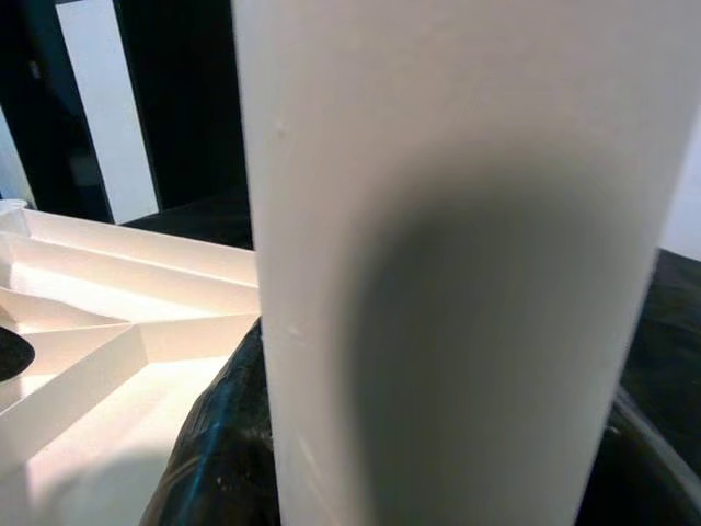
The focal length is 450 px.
Please report the distance between the lens and pixel (514, 16). [cm] No need to be exact. 4
Give me the depth of pixel (640, 80). [cm] No need to be exact. 4
Can you tell how far pixel (458, 34) is from the camera, in cm? No need to be exact. 4
Compute the depth of pixel (368, 349) in camera coordinates. [cm] No need to be exact. 5
please estimate depth for pixel (537, 18)
[cm] No need to be exact. 4
depth of pixel (507, 179)
[cm] No need to be exact. 4
